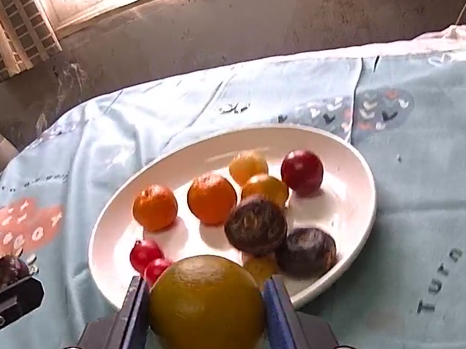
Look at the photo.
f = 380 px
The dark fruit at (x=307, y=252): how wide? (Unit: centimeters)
4.2 cm
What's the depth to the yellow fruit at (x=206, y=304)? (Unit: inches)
4.2 in
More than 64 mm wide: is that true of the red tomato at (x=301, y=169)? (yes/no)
No
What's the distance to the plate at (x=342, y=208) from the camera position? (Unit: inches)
12.1 in
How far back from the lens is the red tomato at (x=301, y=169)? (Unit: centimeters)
32.3 cm
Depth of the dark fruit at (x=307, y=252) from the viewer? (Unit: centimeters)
25.3 cm
